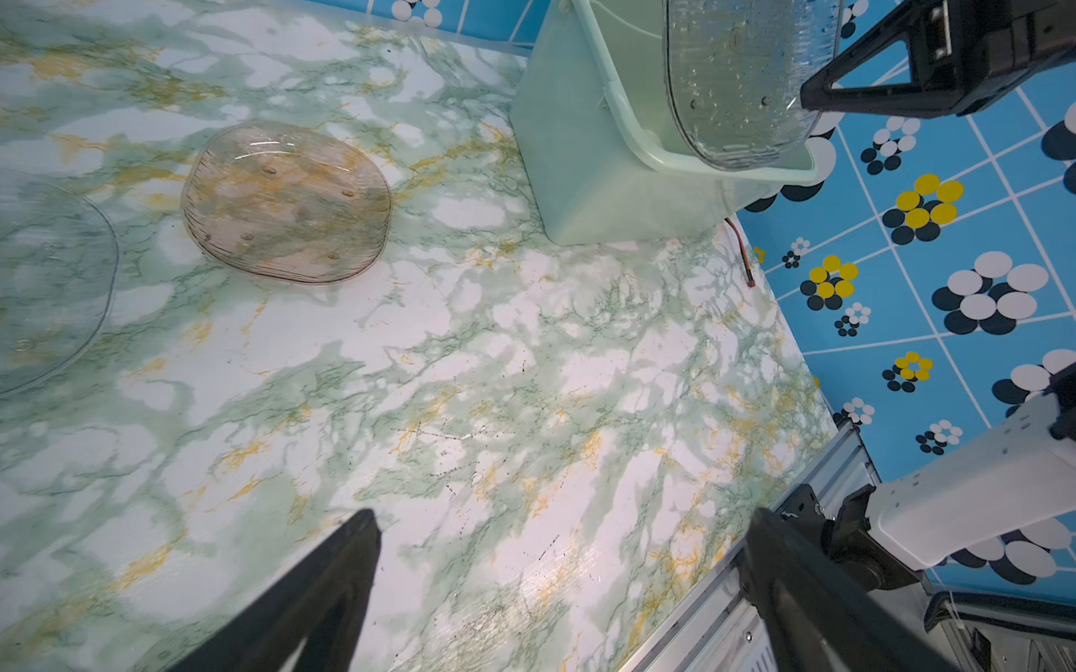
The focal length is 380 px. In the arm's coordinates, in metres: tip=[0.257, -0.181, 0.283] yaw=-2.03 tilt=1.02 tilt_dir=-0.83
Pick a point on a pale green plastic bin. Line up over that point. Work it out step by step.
Pale green plastic bin: pixel (622, 183)
Spot straight below the gripper: (387, 514)
Gap right in the picture ~ 0.144 m
Gap up in the picture ~ 0.274 m
Picture right, in the arm's axes = (cos(yaw), sin(yaw)) = (cos(-2.03), sin(-2.03)) = (-0.443, -0.896)
Picture up, in the arm's axes = (-sin(yaw), cos(yaw)) = (0.896, -0.443)
Move = gap right * picture right + gap up * picture up = 0.144 * (-0.443, -0.896) + 0.274 * (0.896, -0.443) = (0.182, -0.250) m
Target = tip + move = (0.257, -0.181) + (0.182, -0.250) = (0.439, -0.431) m
Length of the move = sqrt(0.182**2 + (-0.250)**2) = 0.309 m
Lined up to begin with (within 0.02 m)? 0.309 >= 0.02, so no
